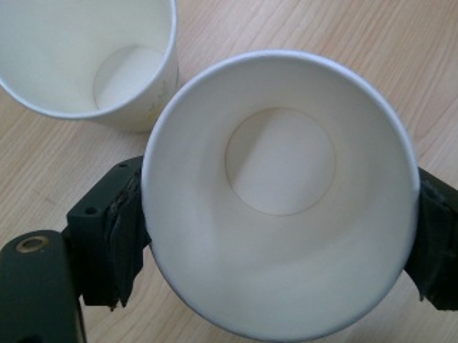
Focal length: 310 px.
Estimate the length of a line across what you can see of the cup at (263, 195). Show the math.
Real size ≈ 7.0 cm
Edges: (143, 195), (417, 195)
Size in the image = 417 − 143 = 274 px
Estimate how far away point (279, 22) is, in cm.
19.5
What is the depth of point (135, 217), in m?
0.08
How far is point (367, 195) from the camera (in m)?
0.10
